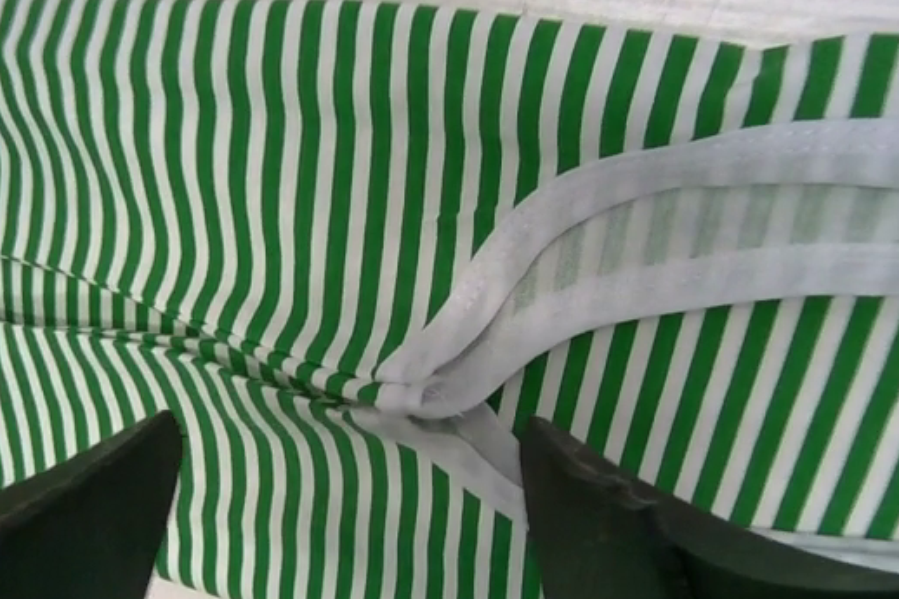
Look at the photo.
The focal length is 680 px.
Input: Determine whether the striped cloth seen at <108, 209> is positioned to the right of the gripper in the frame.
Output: No
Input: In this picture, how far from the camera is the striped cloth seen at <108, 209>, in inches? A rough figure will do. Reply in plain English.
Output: The striped cloth seen at <108, 209> sits 9 inches from the camera.
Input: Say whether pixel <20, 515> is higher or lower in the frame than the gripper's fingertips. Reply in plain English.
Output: In the frame, pixel <20, 515> appears lower than the gripper's fingertips.
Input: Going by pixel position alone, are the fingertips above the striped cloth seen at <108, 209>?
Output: No.
